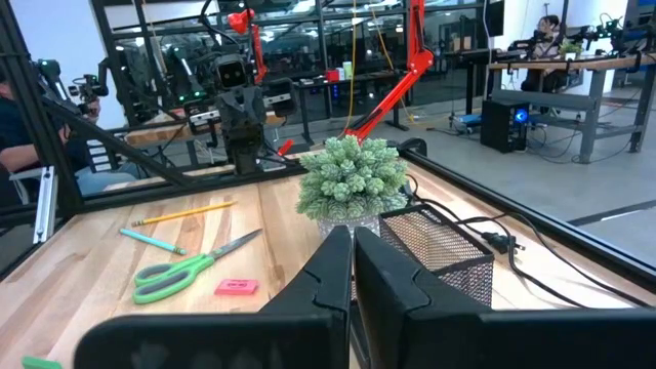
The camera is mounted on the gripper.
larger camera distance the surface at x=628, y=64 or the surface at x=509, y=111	surface at x=509, y=111
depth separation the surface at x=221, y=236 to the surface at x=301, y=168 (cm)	25
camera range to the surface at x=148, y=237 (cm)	55
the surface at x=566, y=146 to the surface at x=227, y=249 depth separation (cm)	269
